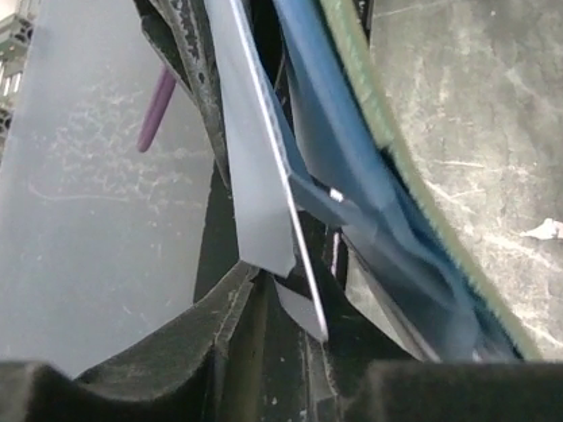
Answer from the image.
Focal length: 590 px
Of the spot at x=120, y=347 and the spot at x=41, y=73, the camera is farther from the spot at x=41, y=73.
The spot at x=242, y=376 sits eleven centimetres from the camera.
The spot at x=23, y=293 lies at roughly fifty-eight centimetres from the camera.
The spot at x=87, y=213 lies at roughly fifty-four centimetres from the camera.
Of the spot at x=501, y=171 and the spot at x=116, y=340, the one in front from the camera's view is the spot at x=501, y=171.
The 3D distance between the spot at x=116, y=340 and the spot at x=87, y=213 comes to thirteen centimetres.
